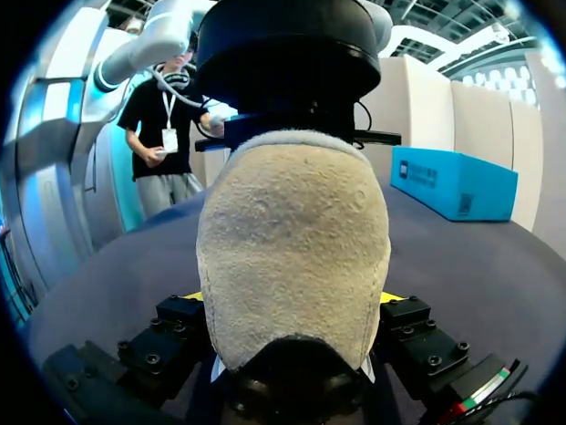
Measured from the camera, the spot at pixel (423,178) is 38.5 cm away.
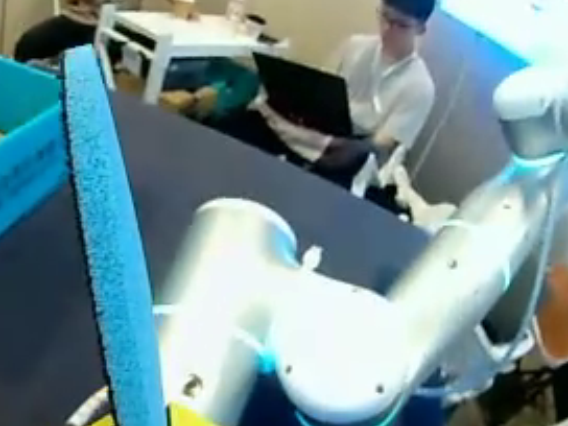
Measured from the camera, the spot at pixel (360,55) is 173.4 cm away.
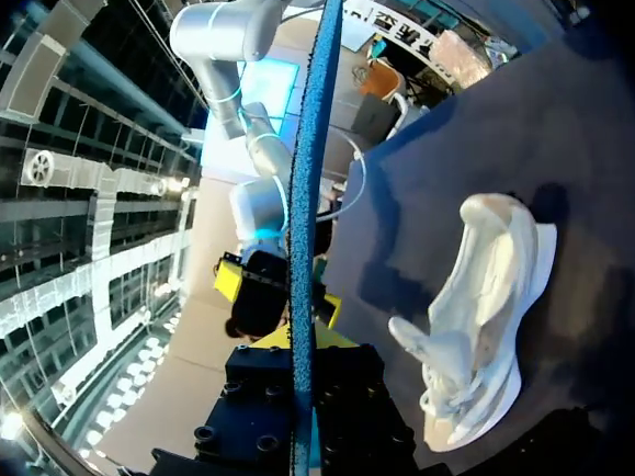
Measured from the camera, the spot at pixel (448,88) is 138.8 cm away.
